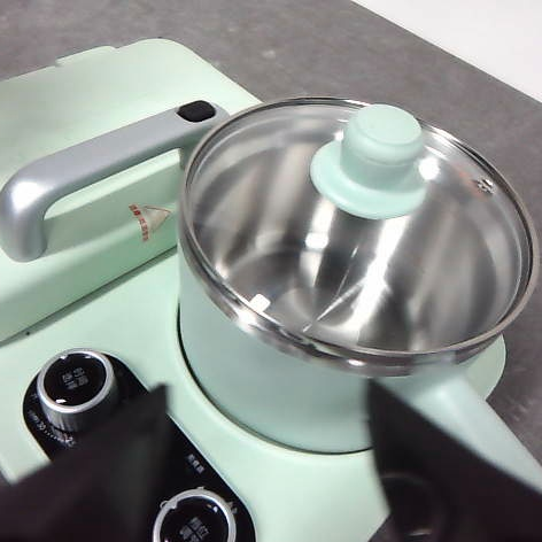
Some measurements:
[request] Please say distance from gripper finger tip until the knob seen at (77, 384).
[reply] 14.2 centimeters
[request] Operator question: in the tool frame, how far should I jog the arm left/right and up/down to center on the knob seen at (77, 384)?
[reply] left: 8.6 centimeters, then down: 5.9 centimeters
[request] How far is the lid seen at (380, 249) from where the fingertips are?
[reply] 15.5 centimeters
